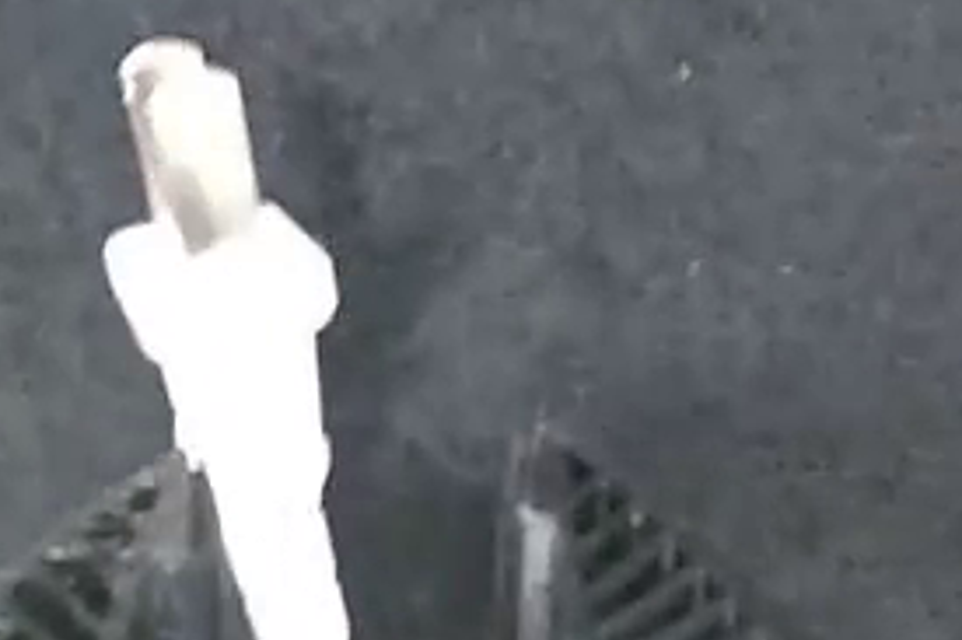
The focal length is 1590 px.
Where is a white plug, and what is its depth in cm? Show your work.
Position in the image: (222, 323)
Edge pixels: (167, 389), (329, 323)
Size in the image = sqrt((329 - 167)^2 + (389 - 323)^2) = 175 px
True size: about 1.3 cm
Distance = focal length * true size / size in the image = 1590 * 1.3 / 175 = 11.8 cm
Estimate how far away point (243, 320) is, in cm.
11.4
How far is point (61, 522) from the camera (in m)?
0.142
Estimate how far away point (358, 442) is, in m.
0.141
